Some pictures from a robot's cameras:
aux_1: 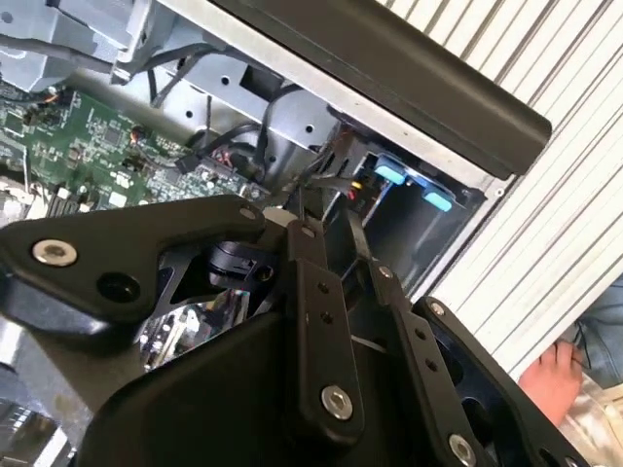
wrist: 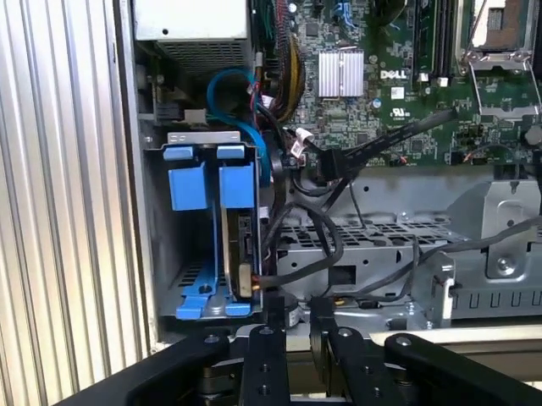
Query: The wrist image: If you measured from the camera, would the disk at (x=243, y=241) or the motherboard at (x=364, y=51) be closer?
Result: The disk.
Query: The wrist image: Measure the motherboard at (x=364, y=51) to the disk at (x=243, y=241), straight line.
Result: 232 mm.
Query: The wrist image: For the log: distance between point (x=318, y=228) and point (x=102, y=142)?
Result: 245 mm.
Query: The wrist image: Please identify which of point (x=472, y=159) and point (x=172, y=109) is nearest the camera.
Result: Point (x=172, y=109).
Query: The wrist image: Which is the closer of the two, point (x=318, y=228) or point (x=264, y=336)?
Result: Point (x=264, y=336).
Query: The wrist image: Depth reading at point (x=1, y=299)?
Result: 371 mm.
